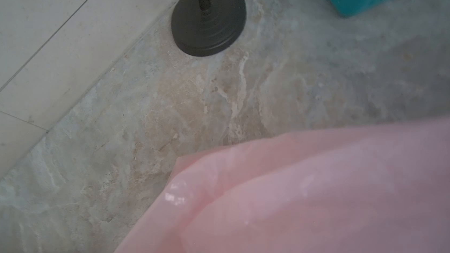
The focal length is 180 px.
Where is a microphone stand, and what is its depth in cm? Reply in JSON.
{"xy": [207, 22], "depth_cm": 25.5}
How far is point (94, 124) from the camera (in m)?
0.276
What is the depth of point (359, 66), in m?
0.208
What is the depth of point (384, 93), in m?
0.197
